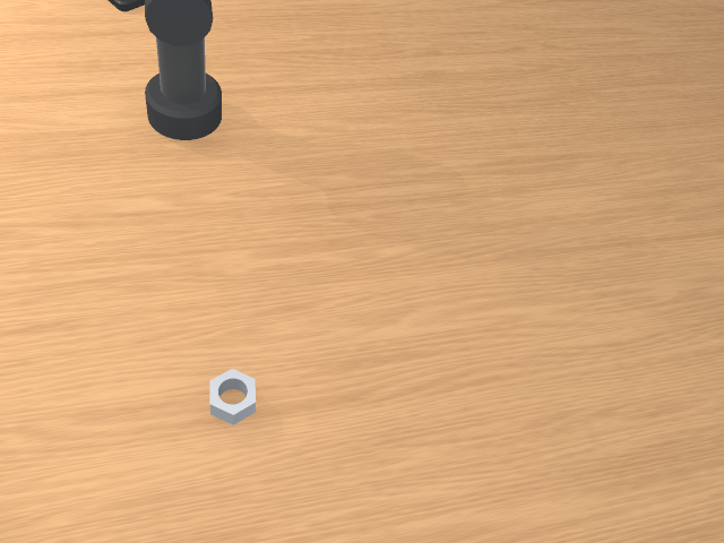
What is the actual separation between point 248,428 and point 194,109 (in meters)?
0.298

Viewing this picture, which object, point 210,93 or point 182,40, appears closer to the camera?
point 182,40

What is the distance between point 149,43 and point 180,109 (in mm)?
143

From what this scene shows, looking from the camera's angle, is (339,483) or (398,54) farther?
(398,54)

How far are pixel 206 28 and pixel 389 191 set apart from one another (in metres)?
0.213

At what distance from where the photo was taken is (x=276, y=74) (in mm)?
780

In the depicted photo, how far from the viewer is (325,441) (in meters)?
0.551

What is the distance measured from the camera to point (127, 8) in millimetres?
800

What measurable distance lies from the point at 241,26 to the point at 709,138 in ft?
1.686

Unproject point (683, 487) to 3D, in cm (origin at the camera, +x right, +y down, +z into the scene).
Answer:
(24.0, 16.1, 57.0)

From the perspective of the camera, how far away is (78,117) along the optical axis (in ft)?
2.316

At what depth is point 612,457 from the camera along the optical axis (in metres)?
0.576

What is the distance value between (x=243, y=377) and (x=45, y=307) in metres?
0.167

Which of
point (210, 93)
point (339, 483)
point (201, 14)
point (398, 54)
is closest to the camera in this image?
point (339, 483)

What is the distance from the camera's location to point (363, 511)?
0.525 m

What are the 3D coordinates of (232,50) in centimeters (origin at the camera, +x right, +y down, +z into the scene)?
(-13.4, -22.9, 79.2)

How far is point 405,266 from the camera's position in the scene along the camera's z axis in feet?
2.153

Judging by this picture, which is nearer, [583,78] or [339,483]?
[339,483]

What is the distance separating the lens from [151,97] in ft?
2.247

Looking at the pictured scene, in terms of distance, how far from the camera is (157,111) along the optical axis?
2.234 ft

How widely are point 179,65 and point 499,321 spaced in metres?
0.347

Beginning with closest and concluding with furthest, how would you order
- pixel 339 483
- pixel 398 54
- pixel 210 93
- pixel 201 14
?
pixel 339 483
pixel 201 14
pixel 210 93
pixel 398 54

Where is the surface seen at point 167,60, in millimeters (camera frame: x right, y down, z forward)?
(-165, -179, 649)
